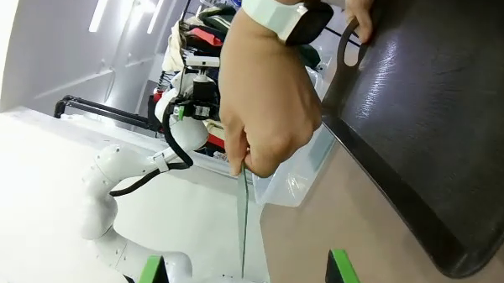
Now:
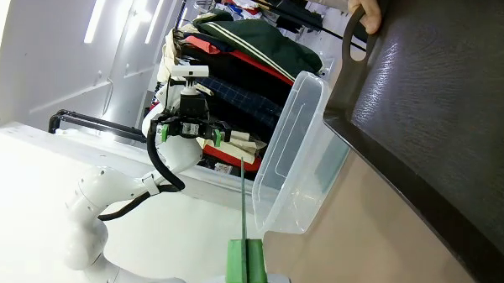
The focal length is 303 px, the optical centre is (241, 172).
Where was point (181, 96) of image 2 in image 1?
[194, 83]
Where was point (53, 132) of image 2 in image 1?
[58, 117]
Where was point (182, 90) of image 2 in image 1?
[195, 77]
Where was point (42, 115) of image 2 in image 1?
[47, 101]
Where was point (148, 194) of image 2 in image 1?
[158, 171]
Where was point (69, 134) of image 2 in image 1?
[74, 119]
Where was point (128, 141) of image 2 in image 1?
[130, 127]
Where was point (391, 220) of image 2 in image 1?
[370, 190]
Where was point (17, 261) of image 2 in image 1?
[18, 243]
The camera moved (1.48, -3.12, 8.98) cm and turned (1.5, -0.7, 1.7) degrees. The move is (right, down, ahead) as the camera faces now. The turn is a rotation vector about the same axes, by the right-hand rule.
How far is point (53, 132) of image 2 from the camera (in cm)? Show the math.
In image 1: (58, 117)
Lens distortion: too large to triangulate
Depth ≈ 189.9 cm
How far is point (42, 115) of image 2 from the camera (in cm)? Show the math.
In image 1: (47, 101)
Lens distortion: too large to triangulate
Depth ≈ 228.1 cm
